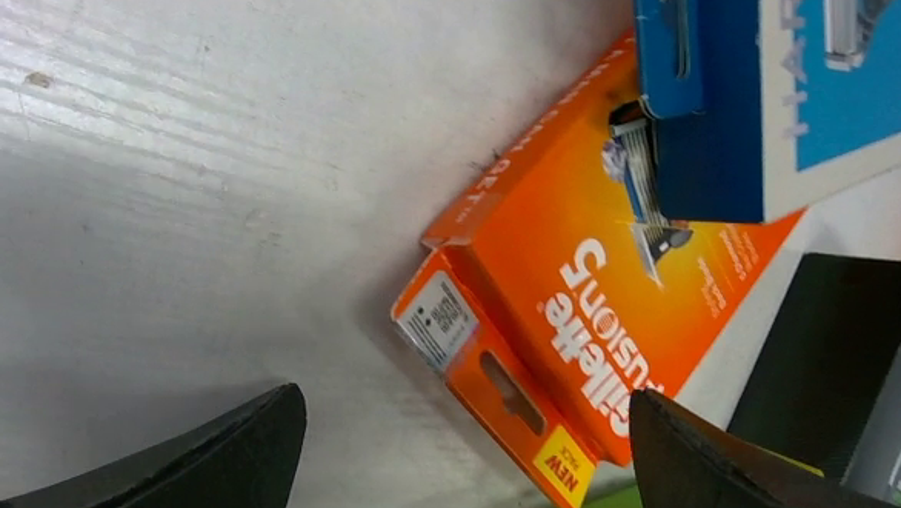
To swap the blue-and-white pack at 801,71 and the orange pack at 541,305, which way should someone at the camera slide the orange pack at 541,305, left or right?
right
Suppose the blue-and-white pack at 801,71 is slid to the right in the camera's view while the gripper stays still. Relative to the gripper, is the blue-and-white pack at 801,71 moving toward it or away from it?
away from it
